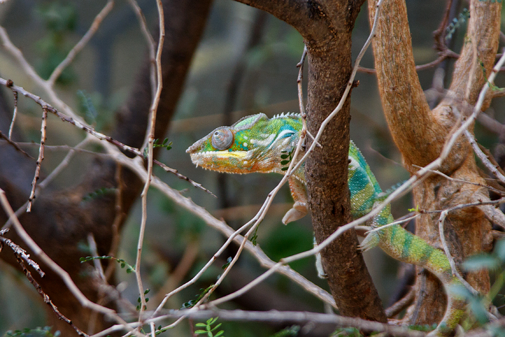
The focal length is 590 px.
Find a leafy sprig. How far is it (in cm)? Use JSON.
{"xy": [116, 259], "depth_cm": 34.4}
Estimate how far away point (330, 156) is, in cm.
34.9
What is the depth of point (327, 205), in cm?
36.8
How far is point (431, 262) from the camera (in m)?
0.443
